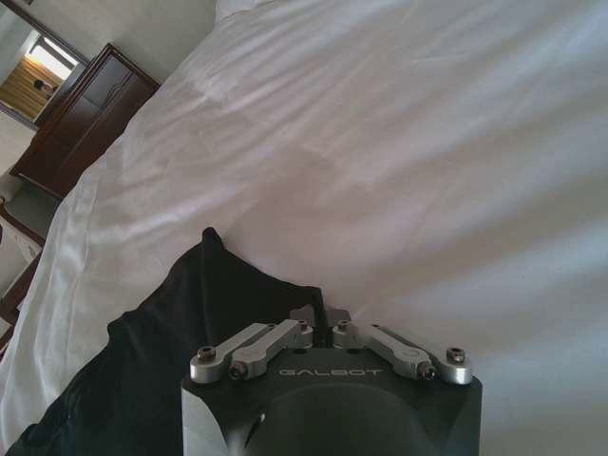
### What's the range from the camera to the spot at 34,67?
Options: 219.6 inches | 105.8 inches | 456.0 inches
105.8 inches

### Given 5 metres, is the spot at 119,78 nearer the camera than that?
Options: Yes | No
Yes

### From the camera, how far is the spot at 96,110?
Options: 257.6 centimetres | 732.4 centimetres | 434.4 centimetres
257.6 centimetres

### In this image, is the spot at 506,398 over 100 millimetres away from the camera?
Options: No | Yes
Yes

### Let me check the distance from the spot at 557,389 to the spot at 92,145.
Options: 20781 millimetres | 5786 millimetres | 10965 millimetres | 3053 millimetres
3053 millimetres

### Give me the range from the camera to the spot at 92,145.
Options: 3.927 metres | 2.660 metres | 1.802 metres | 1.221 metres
2.660 metres

